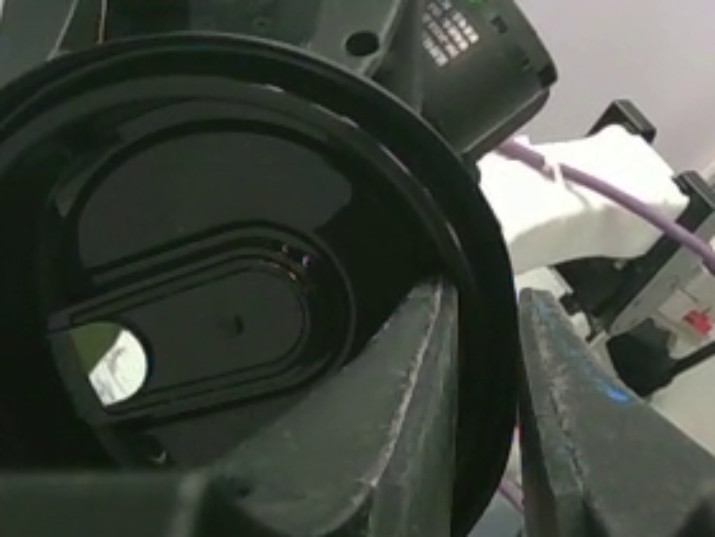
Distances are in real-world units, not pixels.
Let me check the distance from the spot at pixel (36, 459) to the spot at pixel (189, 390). About 25 millimeters
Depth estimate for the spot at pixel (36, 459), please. About 159 millimeters
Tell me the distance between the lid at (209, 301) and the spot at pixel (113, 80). About 35 millimeters
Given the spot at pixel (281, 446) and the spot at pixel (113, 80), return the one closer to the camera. The spot at pixel (281, 446)
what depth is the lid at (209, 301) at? About 150 millimeters
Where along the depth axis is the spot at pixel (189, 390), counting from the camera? About 156 millimeters
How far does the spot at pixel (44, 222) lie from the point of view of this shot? About 147 millimeters
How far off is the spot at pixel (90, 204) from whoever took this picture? About 147 millimeters
